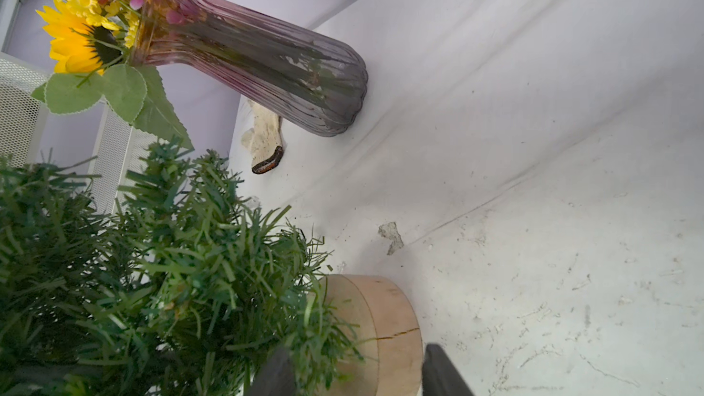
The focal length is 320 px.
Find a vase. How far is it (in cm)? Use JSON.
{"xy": [299, 72], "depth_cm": 32.6}
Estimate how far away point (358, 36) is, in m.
0.404
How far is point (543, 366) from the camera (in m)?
0.186
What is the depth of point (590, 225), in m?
0.182
